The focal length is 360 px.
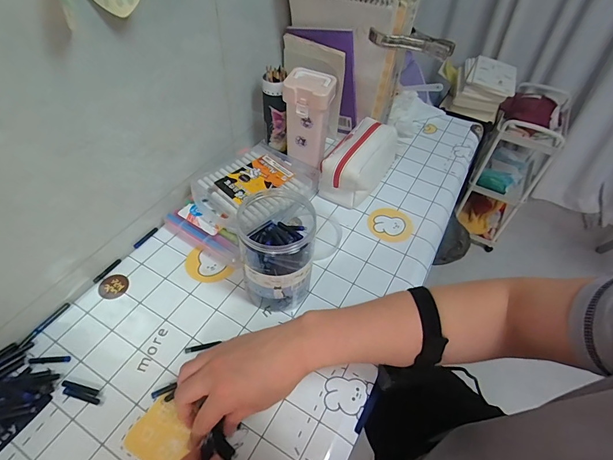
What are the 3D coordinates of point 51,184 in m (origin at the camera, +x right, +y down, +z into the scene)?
(-0.299, -0.053, 0.418)

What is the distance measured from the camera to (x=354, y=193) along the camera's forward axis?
0.647 m

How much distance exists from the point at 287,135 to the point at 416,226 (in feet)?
0.991

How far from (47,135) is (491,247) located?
5.549 ft

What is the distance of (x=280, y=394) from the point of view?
36.2cm

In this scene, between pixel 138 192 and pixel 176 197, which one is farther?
pixel 176 197

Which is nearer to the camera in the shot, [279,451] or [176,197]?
[279,451]

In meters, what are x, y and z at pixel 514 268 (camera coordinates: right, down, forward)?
(0.972, 0.182, 1.664)

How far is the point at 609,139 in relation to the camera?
1.531 metres

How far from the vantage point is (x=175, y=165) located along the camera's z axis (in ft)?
1.938

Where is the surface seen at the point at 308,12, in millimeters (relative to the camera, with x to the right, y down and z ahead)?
(4, -400, 655)

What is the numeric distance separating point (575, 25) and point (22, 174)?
2357mm

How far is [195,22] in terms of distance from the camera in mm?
509

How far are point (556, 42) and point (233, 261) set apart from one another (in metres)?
2.200

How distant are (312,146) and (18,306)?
0.513 m

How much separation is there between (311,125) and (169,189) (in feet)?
0.900

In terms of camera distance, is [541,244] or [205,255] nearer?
[205,255]

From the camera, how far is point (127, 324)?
1.607 ft

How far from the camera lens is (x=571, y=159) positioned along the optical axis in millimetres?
1619

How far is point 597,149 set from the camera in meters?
1.572

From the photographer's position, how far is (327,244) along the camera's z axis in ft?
1.996

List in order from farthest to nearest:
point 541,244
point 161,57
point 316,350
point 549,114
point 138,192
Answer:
1. point 541,244
2. point 549,114
3. point 138,192
4. point 161,57
5. point 316,350

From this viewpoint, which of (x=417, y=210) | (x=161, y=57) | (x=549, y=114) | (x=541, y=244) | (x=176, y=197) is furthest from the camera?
(x=541, y=244)
